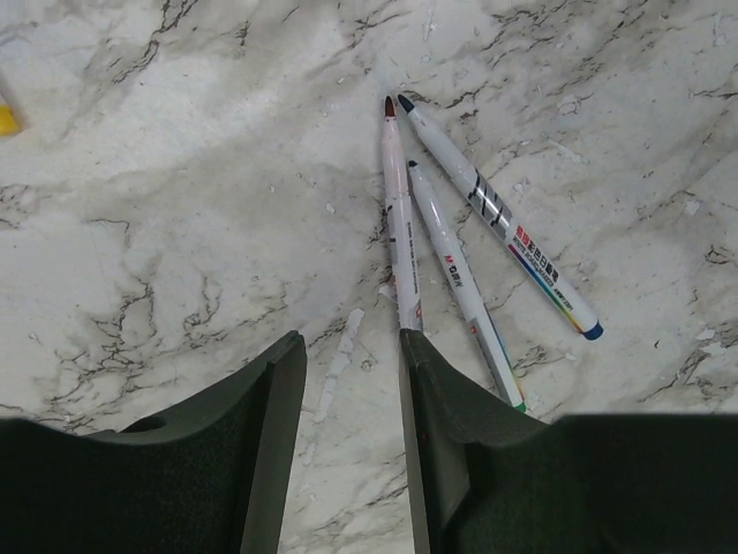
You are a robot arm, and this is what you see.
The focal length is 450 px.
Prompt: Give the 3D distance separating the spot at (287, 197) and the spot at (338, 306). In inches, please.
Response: 2.0

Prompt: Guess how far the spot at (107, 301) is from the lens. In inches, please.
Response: 7.4

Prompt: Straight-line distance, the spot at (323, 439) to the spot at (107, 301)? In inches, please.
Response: 4.6

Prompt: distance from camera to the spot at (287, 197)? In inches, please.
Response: 6.9

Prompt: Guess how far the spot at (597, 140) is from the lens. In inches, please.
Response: 6.9

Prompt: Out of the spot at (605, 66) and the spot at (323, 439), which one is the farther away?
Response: spot at (323, 439)

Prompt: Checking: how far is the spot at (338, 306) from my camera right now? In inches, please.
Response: 7.7

